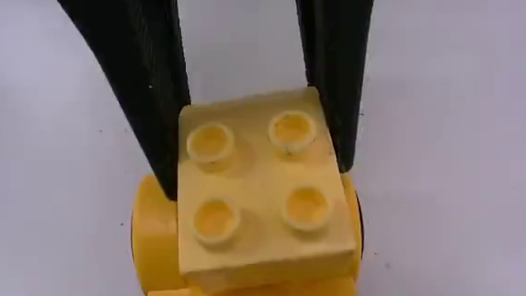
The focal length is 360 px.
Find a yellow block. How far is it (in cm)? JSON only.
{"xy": [264, 219], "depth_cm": 6.9}
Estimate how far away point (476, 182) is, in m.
0.12
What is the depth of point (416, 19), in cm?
17.6
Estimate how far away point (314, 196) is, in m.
0.07
